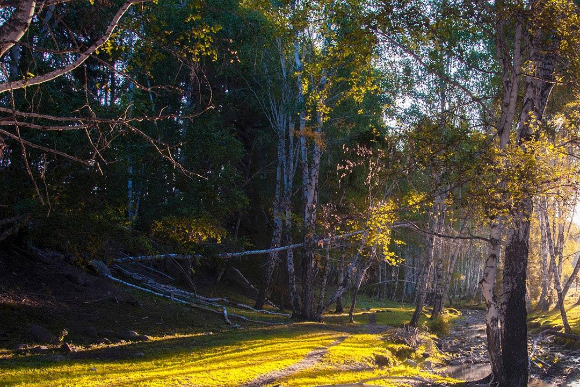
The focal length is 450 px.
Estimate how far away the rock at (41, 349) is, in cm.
946.1
